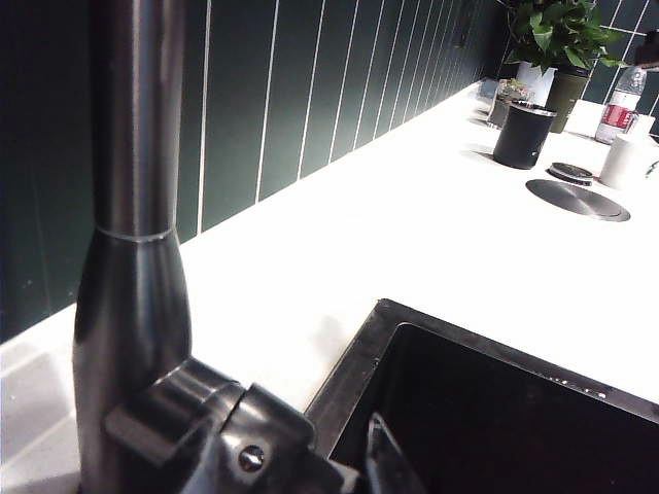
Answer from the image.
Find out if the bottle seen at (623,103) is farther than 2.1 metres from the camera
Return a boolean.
False
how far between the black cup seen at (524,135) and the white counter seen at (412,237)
Close to 0.448 metres.
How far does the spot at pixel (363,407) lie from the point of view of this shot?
Approximately 0.313 metres.
